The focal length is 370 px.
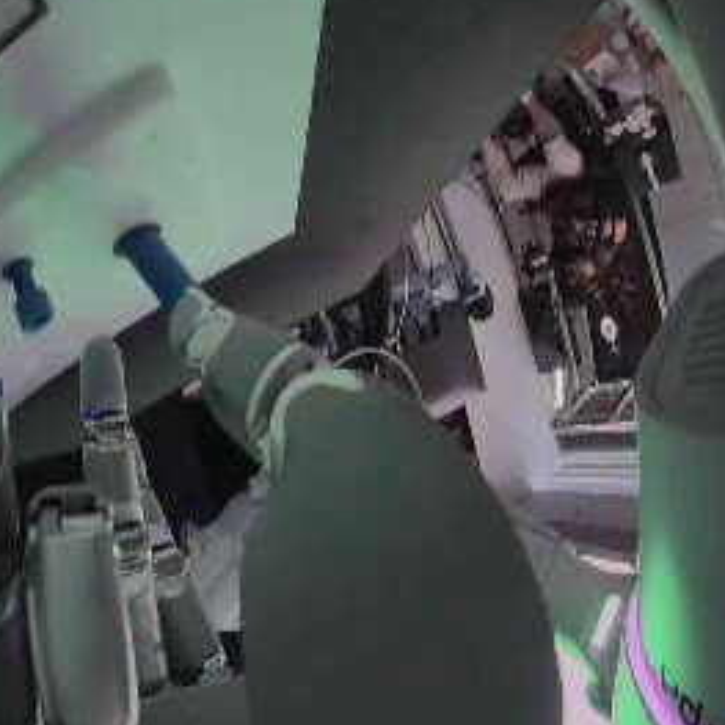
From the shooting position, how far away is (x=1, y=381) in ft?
0.460

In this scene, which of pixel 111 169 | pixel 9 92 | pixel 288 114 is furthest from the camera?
pixel 288 114

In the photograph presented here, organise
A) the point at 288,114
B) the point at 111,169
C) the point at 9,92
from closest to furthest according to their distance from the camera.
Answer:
1. the point at 9,92
2. the point at 111,169
3. the point at 288,114

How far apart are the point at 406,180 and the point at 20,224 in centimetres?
25.9

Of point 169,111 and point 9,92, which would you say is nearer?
point 9,92

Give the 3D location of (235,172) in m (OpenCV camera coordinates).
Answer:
(-0.050, -0.069, 0.152)

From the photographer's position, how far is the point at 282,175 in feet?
0.587

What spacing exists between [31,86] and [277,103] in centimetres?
8.7

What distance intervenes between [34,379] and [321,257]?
265mm

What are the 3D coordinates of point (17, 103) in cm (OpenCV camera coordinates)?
(-7.1, -5.5, 5.5)

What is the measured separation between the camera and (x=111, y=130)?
0.085m

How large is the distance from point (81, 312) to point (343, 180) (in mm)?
166

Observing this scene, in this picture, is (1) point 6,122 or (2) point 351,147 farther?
(2) point 351,147

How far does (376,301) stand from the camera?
74.1 centimetres

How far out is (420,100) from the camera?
0.609 feet

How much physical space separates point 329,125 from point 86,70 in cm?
11.4

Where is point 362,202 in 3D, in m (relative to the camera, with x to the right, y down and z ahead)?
(0.004, -0.097, 0.284)

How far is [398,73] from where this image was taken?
0.154 meters

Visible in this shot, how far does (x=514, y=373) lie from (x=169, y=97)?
3.628 meters

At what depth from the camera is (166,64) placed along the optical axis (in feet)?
0.273

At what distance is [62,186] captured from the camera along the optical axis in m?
0.083

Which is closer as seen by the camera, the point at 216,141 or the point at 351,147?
the point at 216,141

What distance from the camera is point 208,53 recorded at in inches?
3.53
